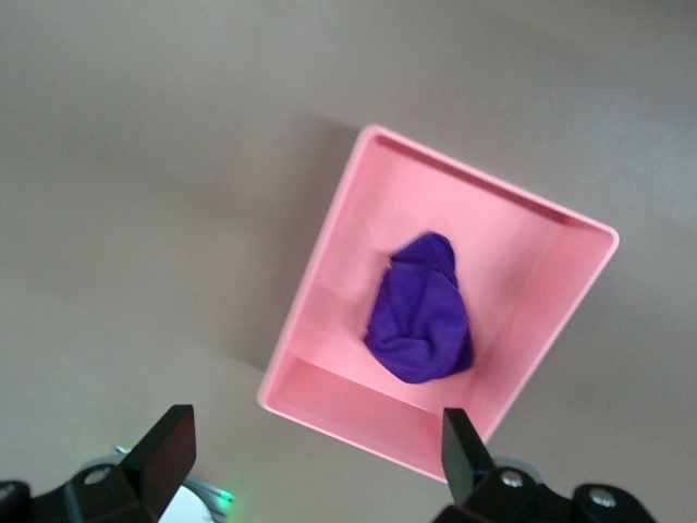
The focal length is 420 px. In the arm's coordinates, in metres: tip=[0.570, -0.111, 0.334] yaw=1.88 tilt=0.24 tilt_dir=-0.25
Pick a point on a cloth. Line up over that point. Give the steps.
Cloth: pixel (419, 337)
Where the gripper would land: (376, 223)
Gap right in the image ≈ 0.053 m
Gap up in the image ≈ -0.117 m
Image right, in the arm's axes = (cos(yaw), sin(yaw)) = (cos(1.88), sin(1.88)) = (-0.304, 0.953)
Image up, in the arm's axes = (-sin(yaw), cos(yaw)) = (-0.953, -0.304)
Move = gap right × image right + gap up × image up = 0.053 × (-0.304, 0.953) + (-0.117) × (-0.953, -0.304) = (0.095, 0.086) m
Target = tip + move = (0.570, -0.111) + (0.095, 0.086) = (0.665, -0.025) m
Length of the move = √(0.095² + 0.086²) = 0.128 m
Lined up already (within 0.02 m)? 0.128 ≥ 0.02, so no
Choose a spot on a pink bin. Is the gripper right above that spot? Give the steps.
Pink bin: pixel (530, 255)
Where the gripper would land: (376, 223)
Gap right in the image ≈ 0.176 m
Gap up in the image ≈ -0.034 m
Image right, in the arm's axes = (cos(yaw), sin(yaw)) = (cos(1.88), sin(1.88)) = (-0.304, 0.953)
Image up, in the arm's axes = (-sin(yaw), cos(yaw)) = (-0.953, -0.304)
Move = gap right × image right + gap up × image up = 0.176 × (-0.304, 0.953) + (-0.034) × (-0.953, -0.304) = (-0.021, 0.178) m
Target = tip + move = (0.570, -0.111) + (-0.021, 0.178) = (0.549, 0.067) m
Length of the move = √((-0.021)² + 0.178²) = 0.179 m
Lined up (within 0.02 m)? 0.179 ≥ 0.02, so no
